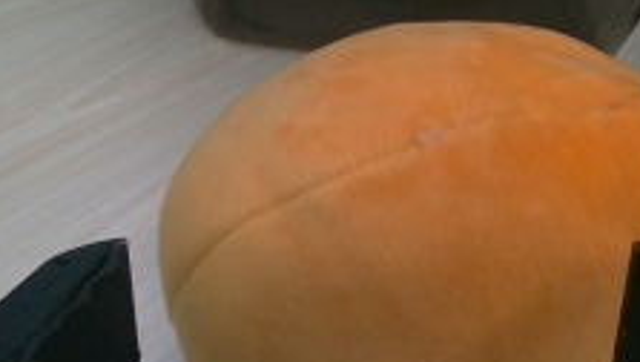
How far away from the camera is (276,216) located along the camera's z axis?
0.120 meters

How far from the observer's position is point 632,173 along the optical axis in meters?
0.117

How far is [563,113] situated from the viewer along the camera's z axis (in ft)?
0.413

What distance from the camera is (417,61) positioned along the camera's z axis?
12.6 centimetres

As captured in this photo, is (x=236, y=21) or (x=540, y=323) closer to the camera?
(x=540, y=323)

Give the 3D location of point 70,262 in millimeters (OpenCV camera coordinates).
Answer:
(-37, 12, 91)

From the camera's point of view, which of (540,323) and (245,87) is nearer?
(540,323)

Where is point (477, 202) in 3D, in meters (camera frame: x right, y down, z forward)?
(0.030, 0.004, 0.119)

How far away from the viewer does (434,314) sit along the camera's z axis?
11.9 cm

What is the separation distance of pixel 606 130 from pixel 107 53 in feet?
0.721

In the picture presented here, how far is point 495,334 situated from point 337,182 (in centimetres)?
4.3

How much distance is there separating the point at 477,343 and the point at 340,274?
31 millimetres

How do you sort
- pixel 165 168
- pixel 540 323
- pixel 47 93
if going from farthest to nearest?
pixel 47 93, pixel 165 168, pixel 540 323

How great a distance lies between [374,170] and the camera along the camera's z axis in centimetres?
11.9

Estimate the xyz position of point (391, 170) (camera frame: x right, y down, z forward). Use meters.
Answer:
(0.014, -0.002, 0.119)

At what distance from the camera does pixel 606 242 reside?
108 millimetres

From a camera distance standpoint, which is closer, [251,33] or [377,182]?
[377,182]

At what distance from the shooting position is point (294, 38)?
0.950 ft

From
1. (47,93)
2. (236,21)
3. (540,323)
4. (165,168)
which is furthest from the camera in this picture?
(236,21)

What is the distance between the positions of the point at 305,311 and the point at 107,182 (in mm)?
140

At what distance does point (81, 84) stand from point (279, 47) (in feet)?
0.287

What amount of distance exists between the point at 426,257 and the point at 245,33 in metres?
0.197

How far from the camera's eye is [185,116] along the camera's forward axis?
0.848 ft
